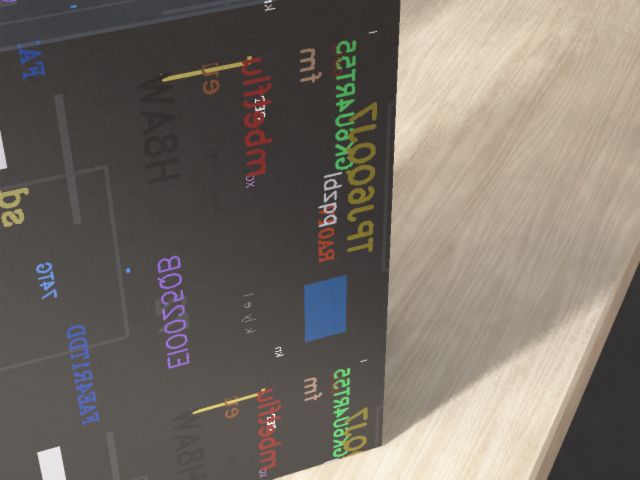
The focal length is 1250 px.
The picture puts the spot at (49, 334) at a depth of 15 inches.
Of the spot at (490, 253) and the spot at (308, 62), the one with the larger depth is the spot at (490, 253).
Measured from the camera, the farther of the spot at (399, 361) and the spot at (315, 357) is the spot at (399, 361).
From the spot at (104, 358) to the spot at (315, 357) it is 3 inches.
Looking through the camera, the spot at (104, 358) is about 16 inches away.
